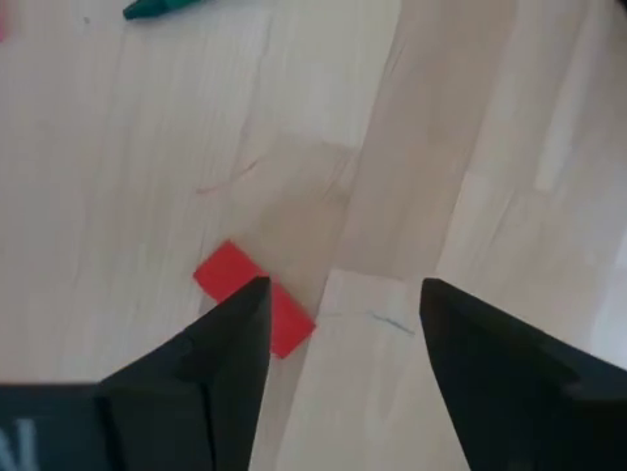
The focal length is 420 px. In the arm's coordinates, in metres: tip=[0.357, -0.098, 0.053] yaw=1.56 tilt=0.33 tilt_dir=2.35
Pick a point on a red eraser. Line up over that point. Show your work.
Red eraser: at (225, 271)
Where the gripper would land: (288, 260)
Offset right in the picture ≈ -0.025 m
Offset up in the picture ≈ -0.003 m
Picture right, in the arm's axes = (cos(yaw), sin(yaw)) = (cos(1.56), sin(1.56)) = (0.011, 1.000)
Picture up, in the arm's axes = (-sin(yaw), cos(yaw)) = (-1.000, 0.011)
Move = offset right × picture right + offset up × picture up = -0.025 × (0.011, 1.000) + (-0.003) × (-1.000, 0.011) = (0.003, -0.025) m
Target = tip + move = (0.357, -0.098) + (0.003, -0.025) = (0.360, -0.123) m
Length of the move = √(0.003² + (-0.025)²) = 0.025 m
Lined up to begin with (within 0.02 m)? 0.025 ≥ 0.02, so no
